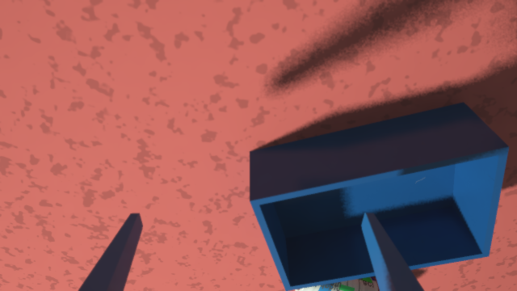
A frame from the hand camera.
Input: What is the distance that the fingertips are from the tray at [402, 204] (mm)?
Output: approx. 104 mm
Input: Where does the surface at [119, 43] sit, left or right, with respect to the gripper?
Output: left
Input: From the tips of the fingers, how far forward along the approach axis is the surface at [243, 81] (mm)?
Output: approx. 49 mm
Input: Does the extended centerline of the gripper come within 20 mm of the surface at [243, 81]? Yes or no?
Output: no
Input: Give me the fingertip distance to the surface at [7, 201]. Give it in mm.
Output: approx. 149 mm
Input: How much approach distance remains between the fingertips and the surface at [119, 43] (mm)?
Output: approx. 48 mm
